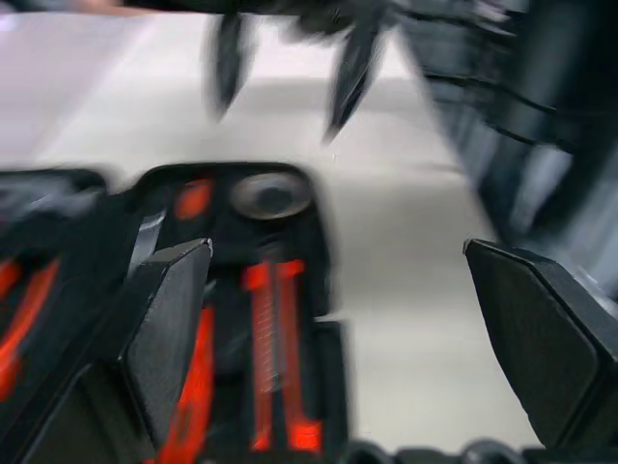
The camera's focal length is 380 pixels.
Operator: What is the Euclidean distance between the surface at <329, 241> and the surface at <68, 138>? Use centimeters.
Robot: approx. 25.7 cm
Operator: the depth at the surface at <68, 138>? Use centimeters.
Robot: approx. 33.1 cm
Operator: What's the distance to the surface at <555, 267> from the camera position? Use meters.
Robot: approx. 0.076 m
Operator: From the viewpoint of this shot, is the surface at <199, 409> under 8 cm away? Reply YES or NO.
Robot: NO
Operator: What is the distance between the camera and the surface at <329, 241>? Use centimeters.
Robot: approx. 24.6 cm
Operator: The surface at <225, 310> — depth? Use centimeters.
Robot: approx. 21.1 cm
